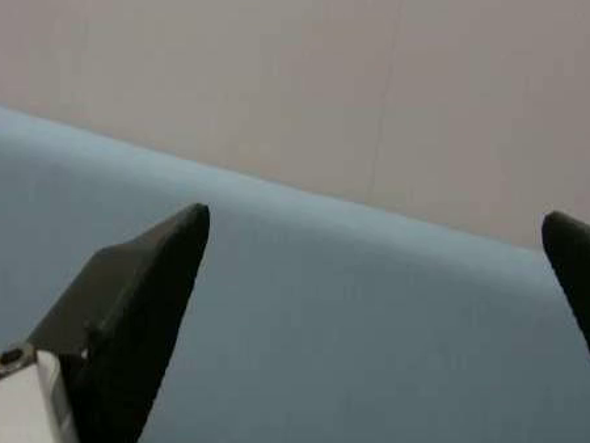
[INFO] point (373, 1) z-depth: 70 centimetres
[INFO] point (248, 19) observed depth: 74 centimetres
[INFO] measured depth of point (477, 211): 73 centimetres
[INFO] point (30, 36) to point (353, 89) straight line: 57 centimetres
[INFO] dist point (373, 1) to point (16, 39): 62 centimetres
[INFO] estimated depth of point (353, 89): 73 centimetres
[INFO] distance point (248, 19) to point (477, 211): 47 centimetres
